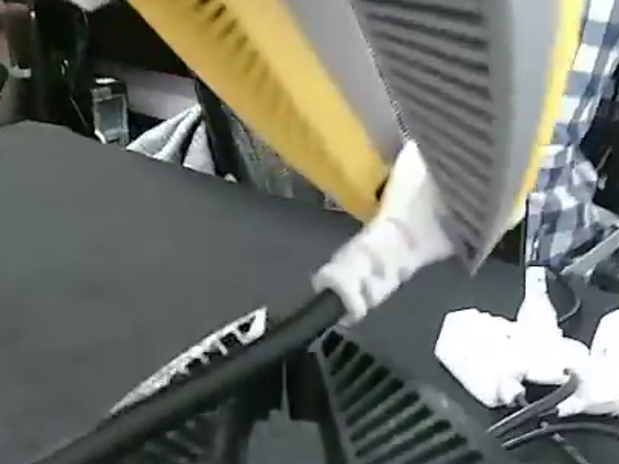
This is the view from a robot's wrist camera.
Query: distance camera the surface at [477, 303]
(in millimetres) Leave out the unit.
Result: 438
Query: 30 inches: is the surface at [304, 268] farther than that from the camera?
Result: no
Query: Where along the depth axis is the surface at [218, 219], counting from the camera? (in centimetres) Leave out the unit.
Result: 53.9
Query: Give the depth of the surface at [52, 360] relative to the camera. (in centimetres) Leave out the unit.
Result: 38.3
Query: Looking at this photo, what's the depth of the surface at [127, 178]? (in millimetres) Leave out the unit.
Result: 611
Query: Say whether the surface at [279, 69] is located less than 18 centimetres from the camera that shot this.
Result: yes
